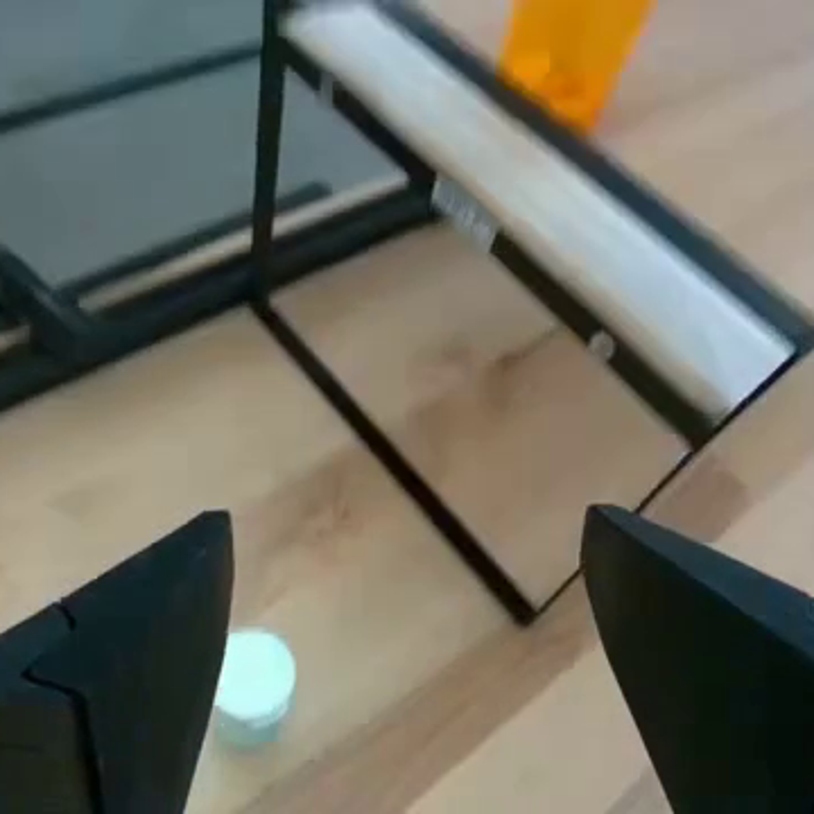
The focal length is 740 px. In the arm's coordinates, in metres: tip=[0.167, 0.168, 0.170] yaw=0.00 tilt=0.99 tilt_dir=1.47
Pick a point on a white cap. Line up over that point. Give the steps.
White cap: at (258, 668)
Spot straight below the gripper: (296, 774)
Error right in the picture ~ -0.017 m
Error up in the picture ~ 0.017 m
Picture right, in the arm's axes = (cos(yaw), sin(yaw)) = (cos(0.00), sin(0.00)) = (1.000, 0.000)
Picture up, in the arm's axes = (-sin(yaw), cos(yaw)) = (0.000, 1.000)
Move = error right * picture right + error up * picture up = -0.017 * (1.000, 0.000) + 0.017 * (0.000, 1.000) = (-0.017, 0.017) m
New position = tip + move = (0.167, 0.168) + (-0.017, 0.017) = (0.150, 0.185) m
Distance to move = sqrt((-0.017)**2 + 0.017**2) = 0.024 m
Lined up before moving (within 0.02 m)? 0.024 >= 0.02, so no
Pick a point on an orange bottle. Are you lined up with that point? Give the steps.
Orange bottle: at (566, 68)
Spot straight below the gripper: (296, 774)
Error right in the picture ~ 0.063 m
Error up in the picture ~ 0.171 m
Picture right, in the arm's axes = (cos(yaw), sin(yaw)) = (cos(0.00), sin(0.00)) = (1.000, 0.000)
Picture up, in the arm's axes = (-sin(yaw), cos(yaw)) = (0.000, 1.000)
Move = error right * picture right + error up * picture up = 0.063 * (1.000, 0.000) + 0.171 * (0.000, 1.000) = (0.063, 0.171) m
New position = tip + move = (0.167, 0.168) + (0.063, 0.171) = (0.230, 0.339) m
Distance to move = sqrt(0.063**2 + 0.171**2) = 0.182 m
Lined up (within 0.02 m)? 0.182 >= 0.02, so no
